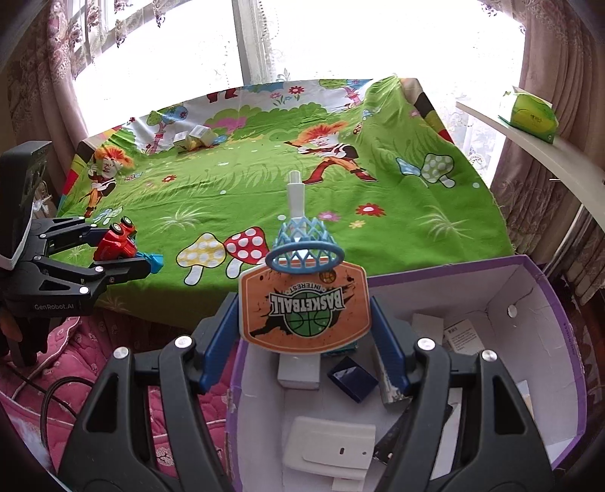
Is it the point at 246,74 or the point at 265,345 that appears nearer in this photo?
the point at 265,345

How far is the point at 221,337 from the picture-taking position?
0.084 metres

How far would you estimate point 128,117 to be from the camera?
57.3 centimetres

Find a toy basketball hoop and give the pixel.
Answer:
(304, 303)

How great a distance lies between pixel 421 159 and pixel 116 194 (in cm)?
64.8

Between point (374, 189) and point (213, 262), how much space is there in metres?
0.225

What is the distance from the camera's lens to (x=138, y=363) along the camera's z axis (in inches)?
2.38

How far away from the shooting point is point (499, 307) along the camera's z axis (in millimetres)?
221

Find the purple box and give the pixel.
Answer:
(529, 314)

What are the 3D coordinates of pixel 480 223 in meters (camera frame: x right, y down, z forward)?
(0.217, -0.015, 0.230)

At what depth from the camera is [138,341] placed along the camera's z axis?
0.910 ft

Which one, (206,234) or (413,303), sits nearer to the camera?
(413,303)

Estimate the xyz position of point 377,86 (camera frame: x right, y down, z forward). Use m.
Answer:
(0.167, -0.348, 0.443)

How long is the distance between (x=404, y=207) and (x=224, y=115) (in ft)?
1.888

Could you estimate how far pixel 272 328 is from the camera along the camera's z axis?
103 mm

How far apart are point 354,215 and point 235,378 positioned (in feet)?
0.697

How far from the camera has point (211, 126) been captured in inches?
23.32

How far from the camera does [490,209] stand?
23.1cm

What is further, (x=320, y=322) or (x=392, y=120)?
(x=392, y=120)
